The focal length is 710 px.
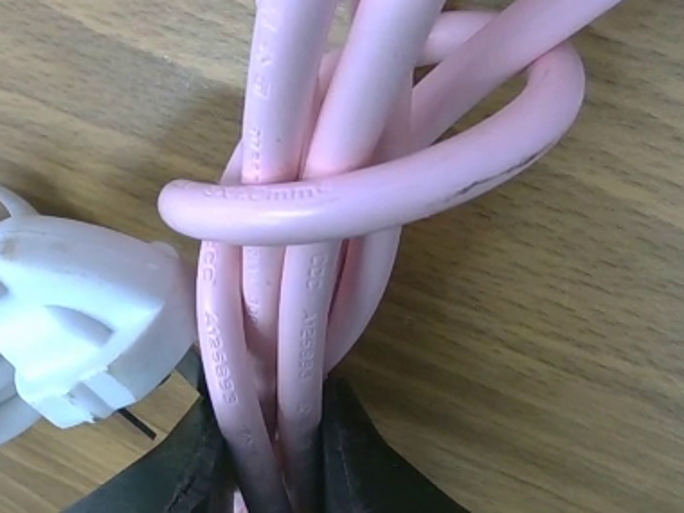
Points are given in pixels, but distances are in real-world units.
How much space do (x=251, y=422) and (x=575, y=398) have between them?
0.065 metres

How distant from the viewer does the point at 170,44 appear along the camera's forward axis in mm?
138

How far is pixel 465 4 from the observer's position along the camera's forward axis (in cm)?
11.7

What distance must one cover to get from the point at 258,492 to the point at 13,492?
0.465 feet

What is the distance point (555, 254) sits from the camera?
0.421ft

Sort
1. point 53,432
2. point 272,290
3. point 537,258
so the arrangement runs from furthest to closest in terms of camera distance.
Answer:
1. point 53,432
2. point 537,258
3. point 272,290

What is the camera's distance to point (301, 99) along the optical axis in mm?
89

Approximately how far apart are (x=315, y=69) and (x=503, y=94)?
0.132 ft

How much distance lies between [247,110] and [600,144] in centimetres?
6.1

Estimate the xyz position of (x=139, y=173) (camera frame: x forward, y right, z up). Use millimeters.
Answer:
(152, -44, 18)

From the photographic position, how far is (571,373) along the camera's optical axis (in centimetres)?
13.6

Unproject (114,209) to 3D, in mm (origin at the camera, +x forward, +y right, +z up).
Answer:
(158, -51, 10)

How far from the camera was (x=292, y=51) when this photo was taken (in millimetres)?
85

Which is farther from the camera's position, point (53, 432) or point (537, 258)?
point (53, 432)

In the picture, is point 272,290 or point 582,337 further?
point 582,337

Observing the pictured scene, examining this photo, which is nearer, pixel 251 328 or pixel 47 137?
pixel 251 328

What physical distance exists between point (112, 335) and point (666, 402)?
10.0cm

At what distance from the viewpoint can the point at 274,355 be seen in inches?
4.42

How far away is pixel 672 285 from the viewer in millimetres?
123

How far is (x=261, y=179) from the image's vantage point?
9.2 cm

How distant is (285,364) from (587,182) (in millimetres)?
59

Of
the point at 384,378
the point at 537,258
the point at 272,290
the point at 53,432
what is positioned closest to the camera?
the point at 272,290

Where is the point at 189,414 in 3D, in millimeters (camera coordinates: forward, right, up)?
(118, -26, -27)
